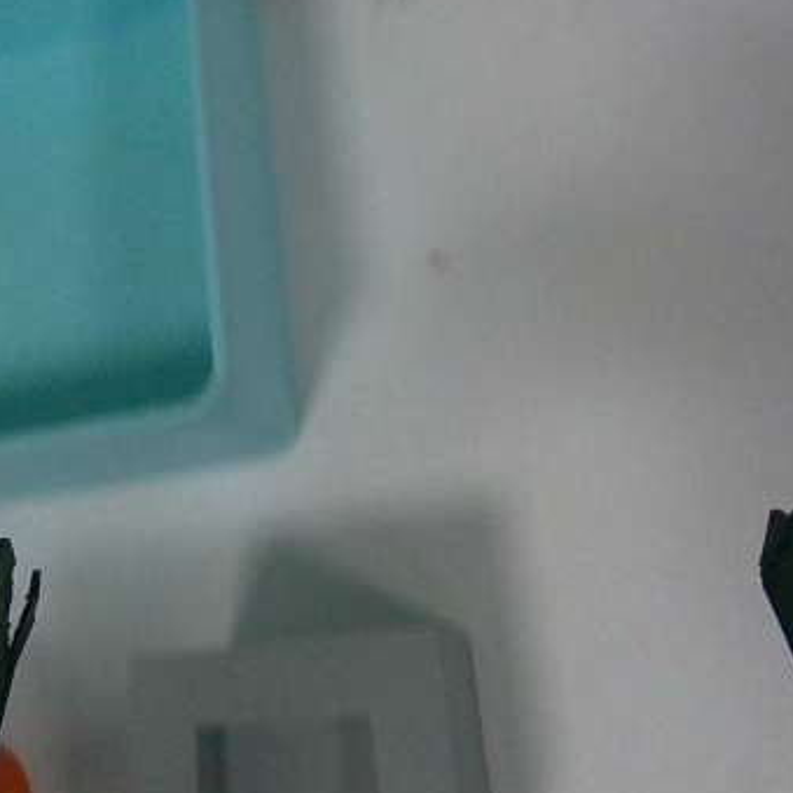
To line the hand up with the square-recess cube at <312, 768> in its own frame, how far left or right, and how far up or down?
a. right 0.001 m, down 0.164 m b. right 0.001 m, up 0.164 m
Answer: a. right 0.001 m, down 0.164 m
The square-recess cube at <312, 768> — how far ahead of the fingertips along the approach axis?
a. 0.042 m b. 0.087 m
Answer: b. 0.087 m
